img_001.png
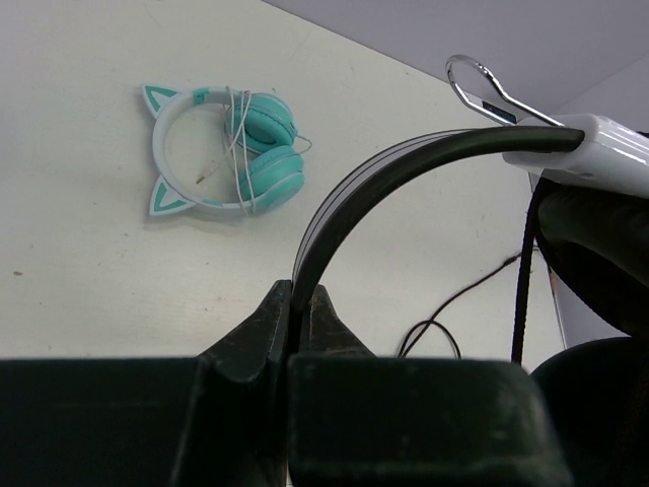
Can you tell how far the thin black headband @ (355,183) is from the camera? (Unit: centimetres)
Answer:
12.2
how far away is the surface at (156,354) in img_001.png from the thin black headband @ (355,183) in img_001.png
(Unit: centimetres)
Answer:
37.8
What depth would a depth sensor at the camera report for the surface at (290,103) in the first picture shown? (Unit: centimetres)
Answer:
60.8
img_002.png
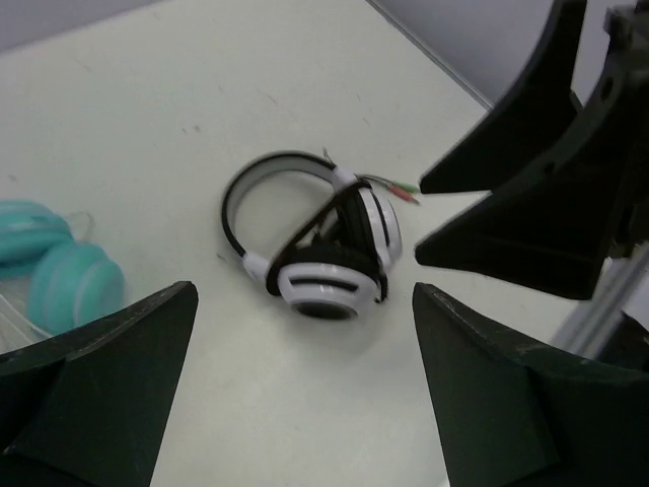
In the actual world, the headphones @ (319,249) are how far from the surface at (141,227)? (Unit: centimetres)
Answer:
20.8
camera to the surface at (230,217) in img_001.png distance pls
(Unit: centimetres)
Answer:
50.9
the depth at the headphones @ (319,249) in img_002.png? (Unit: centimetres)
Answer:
36.1
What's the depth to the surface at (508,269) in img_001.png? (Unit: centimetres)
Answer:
73.2
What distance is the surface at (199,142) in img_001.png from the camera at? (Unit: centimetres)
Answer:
51.9
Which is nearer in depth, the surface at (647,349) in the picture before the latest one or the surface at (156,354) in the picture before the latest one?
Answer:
surface at (647,349) in the picture before the latest one
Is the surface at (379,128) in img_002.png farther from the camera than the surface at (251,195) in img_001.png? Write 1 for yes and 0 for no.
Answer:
1
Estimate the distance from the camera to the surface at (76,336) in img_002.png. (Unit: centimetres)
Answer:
9.3
